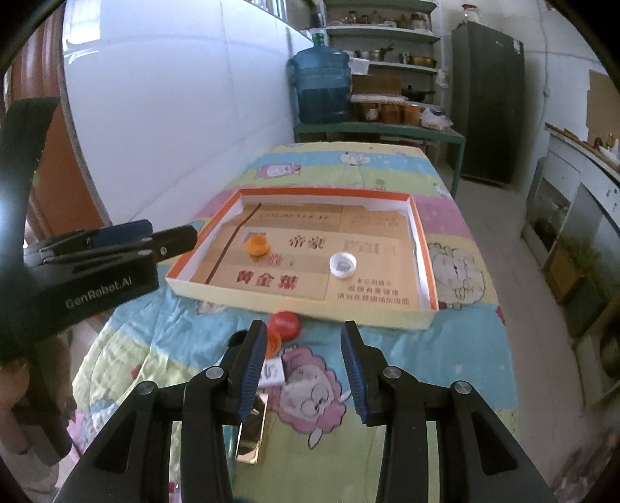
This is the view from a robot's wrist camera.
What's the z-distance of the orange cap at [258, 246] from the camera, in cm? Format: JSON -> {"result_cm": 30.7}
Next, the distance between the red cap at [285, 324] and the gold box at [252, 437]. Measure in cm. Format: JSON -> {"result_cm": 10.9}
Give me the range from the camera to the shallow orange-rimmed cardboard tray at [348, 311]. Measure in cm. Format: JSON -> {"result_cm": 21.2}
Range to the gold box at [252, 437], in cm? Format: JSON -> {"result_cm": 14.2}
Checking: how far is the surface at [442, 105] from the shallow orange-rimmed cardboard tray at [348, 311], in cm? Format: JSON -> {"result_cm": 222.4}
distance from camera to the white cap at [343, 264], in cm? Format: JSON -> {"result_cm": 27.6}
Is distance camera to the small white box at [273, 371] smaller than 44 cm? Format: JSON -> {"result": true}
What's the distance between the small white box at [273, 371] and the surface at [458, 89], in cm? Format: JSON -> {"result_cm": 234.6}
